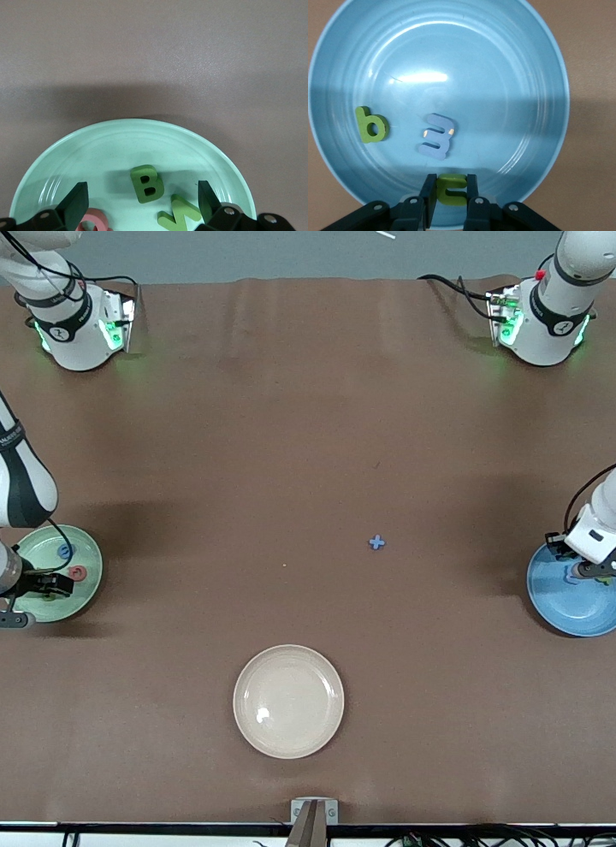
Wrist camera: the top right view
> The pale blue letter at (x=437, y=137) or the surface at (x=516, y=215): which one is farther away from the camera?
the pale blue letter at (x=437, y=137)
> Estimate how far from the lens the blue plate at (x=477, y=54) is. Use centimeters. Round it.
16 cm
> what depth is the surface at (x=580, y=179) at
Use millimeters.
175 mm
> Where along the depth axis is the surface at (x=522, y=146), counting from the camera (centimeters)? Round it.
17 cm
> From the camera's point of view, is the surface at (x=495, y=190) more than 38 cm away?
no
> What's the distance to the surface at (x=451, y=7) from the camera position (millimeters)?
156 mm
